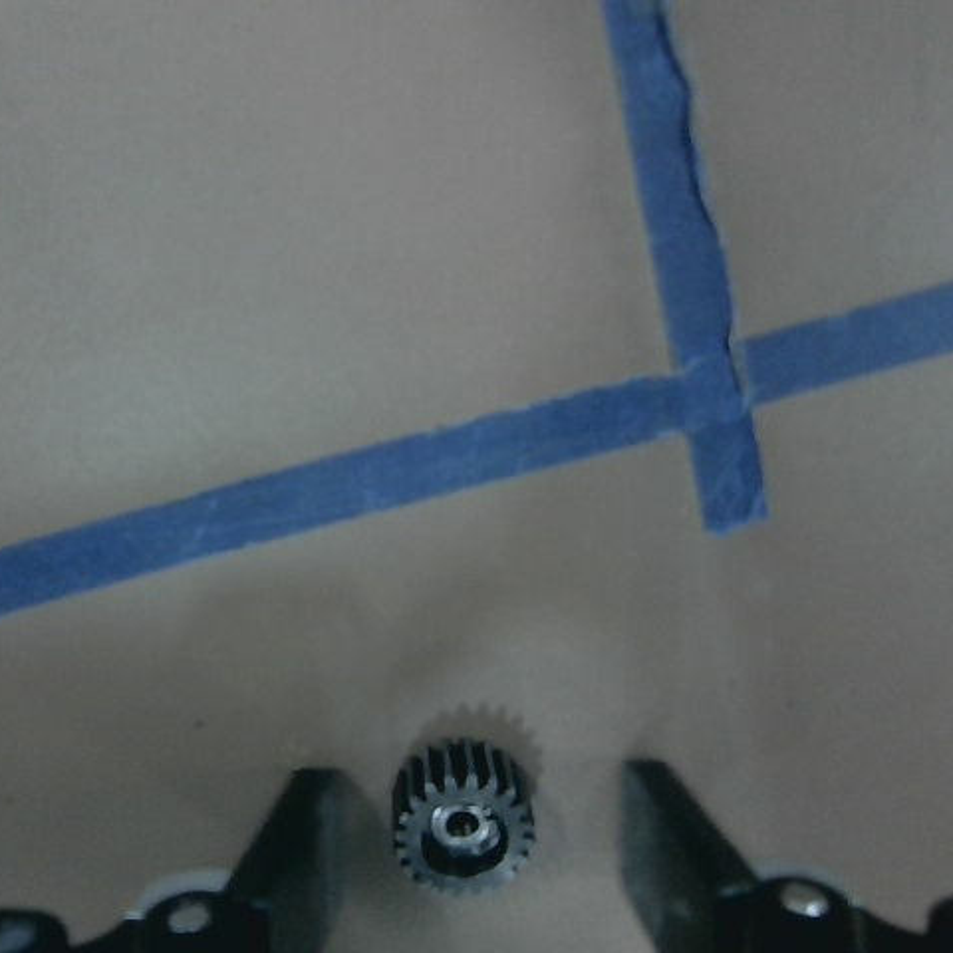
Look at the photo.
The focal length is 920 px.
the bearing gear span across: 21 millimetres.
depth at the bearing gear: 144 millimetres.
